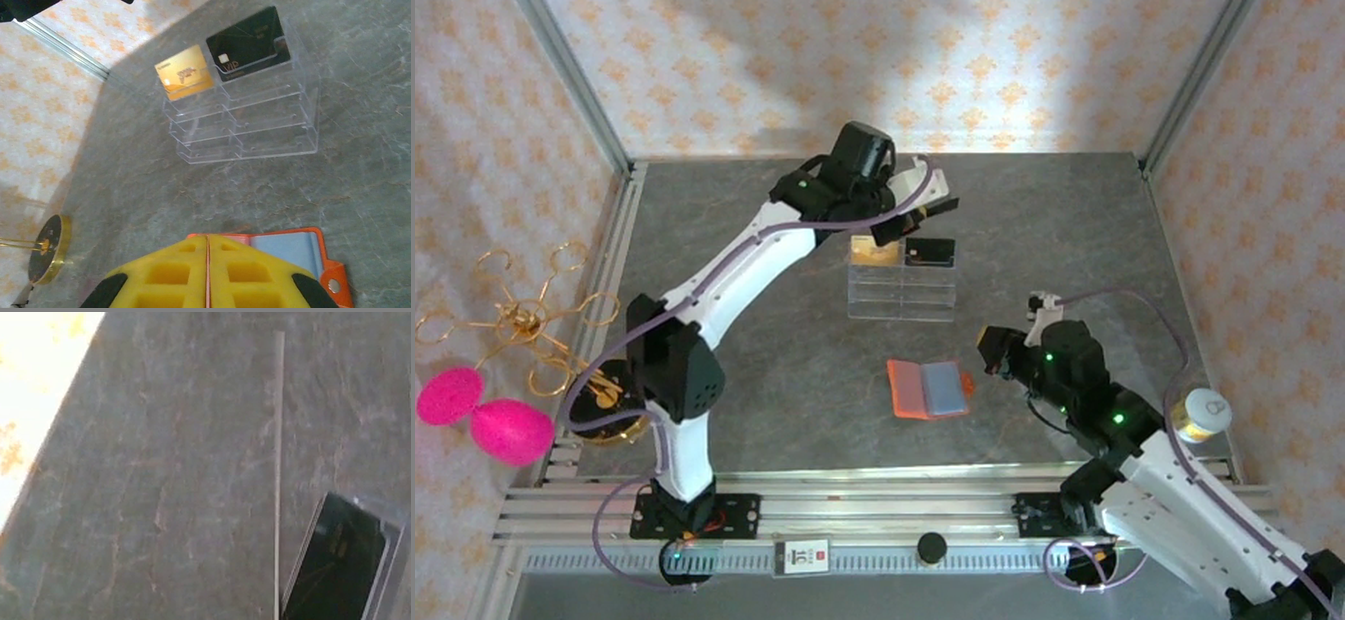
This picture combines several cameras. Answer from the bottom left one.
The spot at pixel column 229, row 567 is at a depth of 37.6 cm.
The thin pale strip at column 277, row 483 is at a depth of 37.8 cm.
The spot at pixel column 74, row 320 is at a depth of 52.1 cm.
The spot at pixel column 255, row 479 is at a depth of 39.3 cm.
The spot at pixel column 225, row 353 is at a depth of 45.3 cm.
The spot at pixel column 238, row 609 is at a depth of 36.1 cm.
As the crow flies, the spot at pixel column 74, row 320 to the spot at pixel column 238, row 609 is 33.0 cm.
